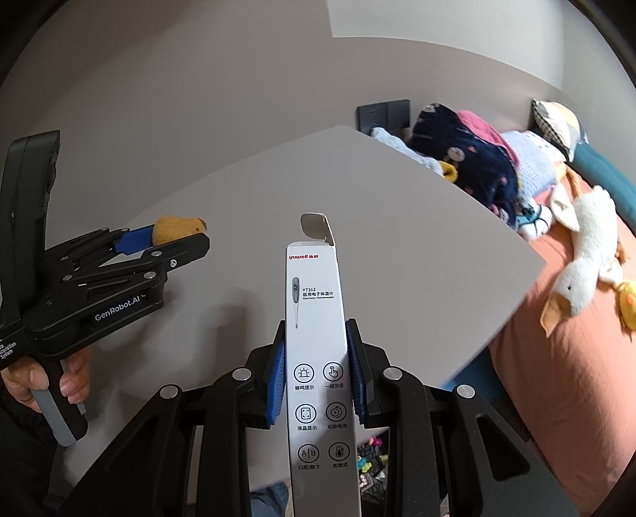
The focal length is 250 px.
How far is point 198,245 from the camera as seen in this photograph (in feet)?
0.514

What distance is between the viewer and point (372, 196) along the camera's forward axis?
12.54 inches

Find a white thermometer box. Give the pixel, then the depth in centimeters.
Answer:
(318,338), 9.9 centimeters

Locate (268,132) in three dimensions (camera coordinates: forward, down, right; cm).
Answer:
(43.6, -27.5, -9.9)

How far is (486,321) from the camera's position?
191mm

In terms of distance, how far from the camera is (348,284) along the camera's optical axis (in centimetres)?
24.0

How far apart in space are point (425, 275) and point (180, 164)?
459 mm

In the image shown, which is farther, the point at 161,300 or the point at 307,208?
the point at 307,208

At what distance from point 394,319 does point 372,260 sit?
0.231ft

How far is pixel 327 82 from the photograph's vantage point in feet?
1.336

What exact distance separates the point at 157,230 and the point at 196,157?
32.5cm

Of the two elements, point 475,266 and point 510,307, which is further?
point 475,266

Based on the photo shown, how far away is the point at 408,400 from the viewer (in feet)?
0.201

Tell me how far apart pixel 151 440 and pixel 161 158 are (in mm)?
475

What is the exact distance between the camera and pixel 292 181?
1.205 feet

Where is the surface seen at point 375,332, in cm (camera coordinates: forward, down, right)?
(20.6, 5.8, 5.1)

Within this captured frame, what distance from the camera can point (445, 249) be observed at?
0.248m
